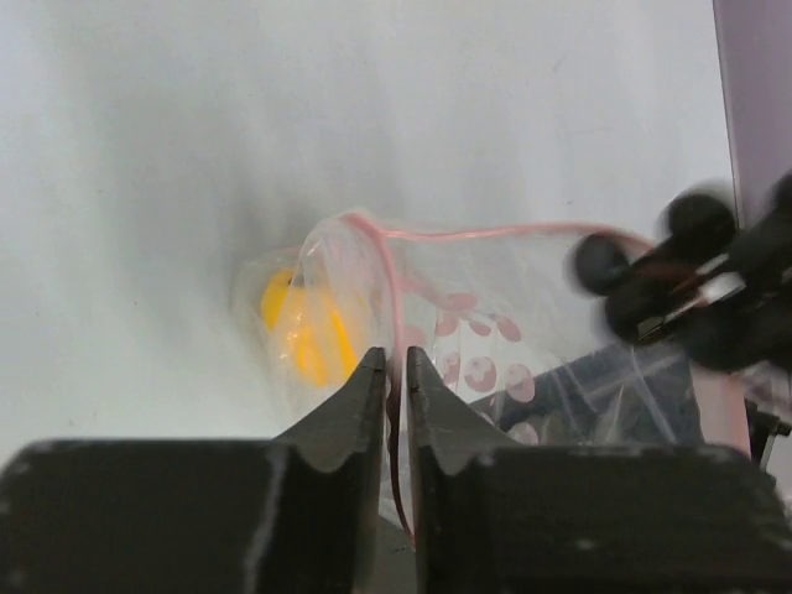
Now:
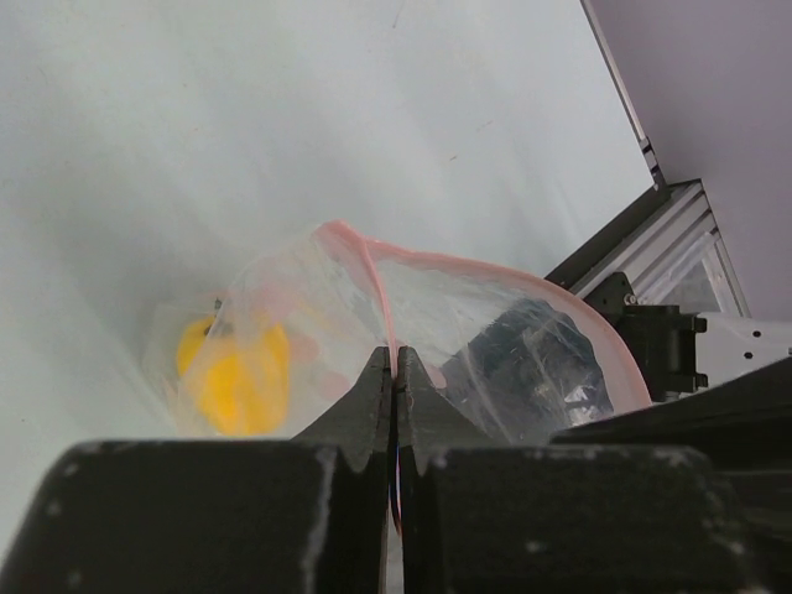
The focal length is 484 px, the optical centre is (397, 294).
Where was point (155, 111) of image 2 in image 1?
[332, 72]
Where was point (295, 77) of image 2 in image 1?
[456, 82]
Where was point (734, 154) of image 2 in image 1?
out of view
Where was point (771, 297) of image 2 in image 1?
out of view
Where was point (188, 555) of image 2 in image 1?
on the gripper
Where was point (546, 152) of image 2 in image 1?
[653, 225]
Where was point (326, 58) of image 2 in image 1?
[487, 75]
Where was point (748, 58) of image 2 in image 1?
out of view
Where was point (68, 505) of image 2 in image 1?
on the gripper
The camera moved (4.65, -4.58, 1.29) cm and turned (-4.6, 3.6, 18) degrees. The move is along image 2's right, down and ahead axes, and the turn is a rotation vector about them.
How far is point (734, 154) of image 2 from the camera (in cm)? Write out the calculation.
Same point in image 1: out of view, so can't triangulate
Depth ≈ 62.3 cm
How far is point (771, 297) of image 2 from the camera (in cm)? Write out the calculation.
Same point in image 1: out of view, so can't triangulate
Depth ≈ 69.1 cm
